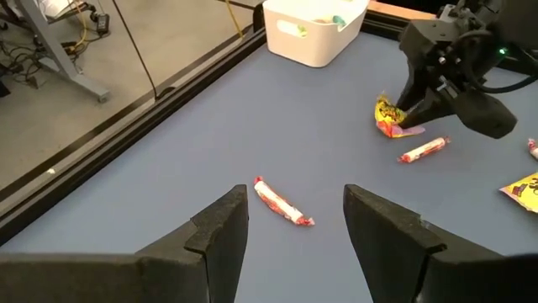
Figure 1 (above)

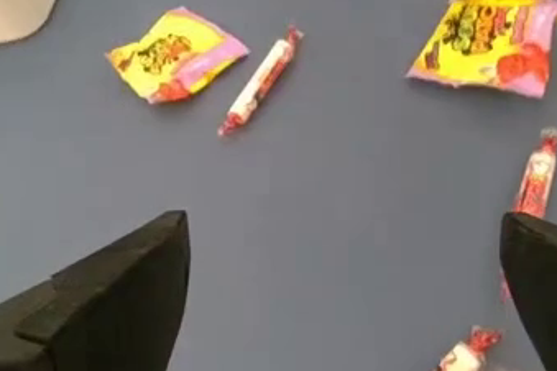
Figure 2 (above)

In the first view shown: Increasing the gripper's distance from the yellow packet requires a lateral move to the left.
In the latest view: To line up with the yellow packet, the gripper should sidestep left.
